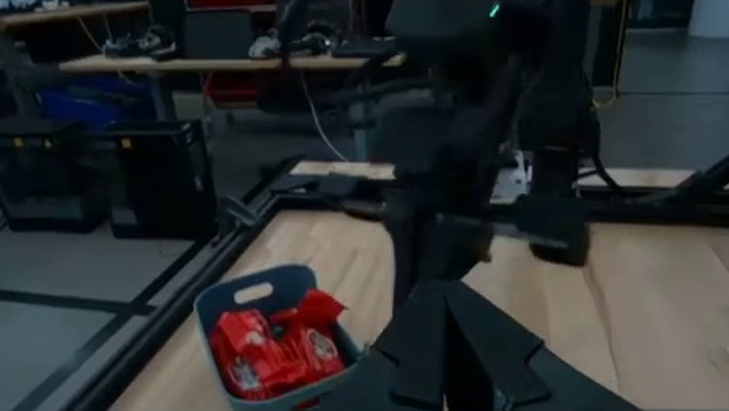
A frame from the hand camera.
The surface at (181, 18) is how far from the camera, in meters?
About 2.679 metres.
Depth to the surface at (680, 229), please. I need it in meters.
Depth: 0.581 metres.
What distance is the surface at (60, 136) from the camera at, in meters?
I'd estimate 2.497 metres.
